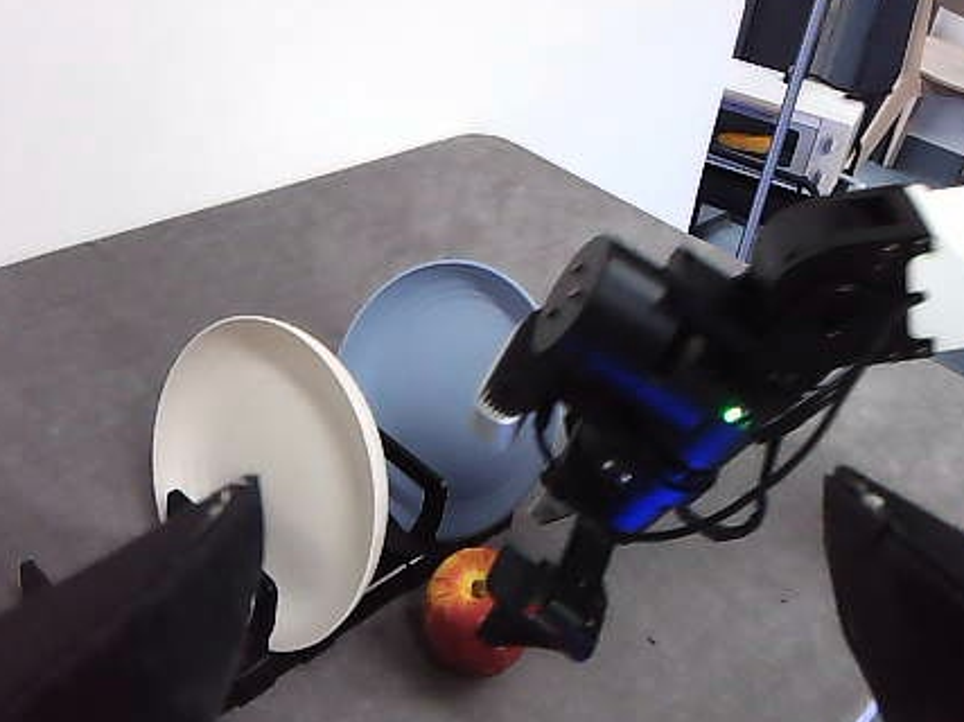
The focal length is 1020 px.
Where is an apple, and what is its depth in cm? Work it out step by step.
Pixel: (461, 601)
Edges: (451, 556), (483, 676)
Size in pixels = sqrt((483 - 451)^2 + (676 - 556)^2) = 124 px
True size: about 7.4 cm
Distance from the camera = focal length * true size / size in pixels = 1020 * 7.4 / 124 = 60.9 cm
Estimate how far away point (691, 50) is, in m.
1.633
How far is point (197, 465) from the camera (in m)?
0.652
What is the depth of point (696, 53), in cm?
164.9
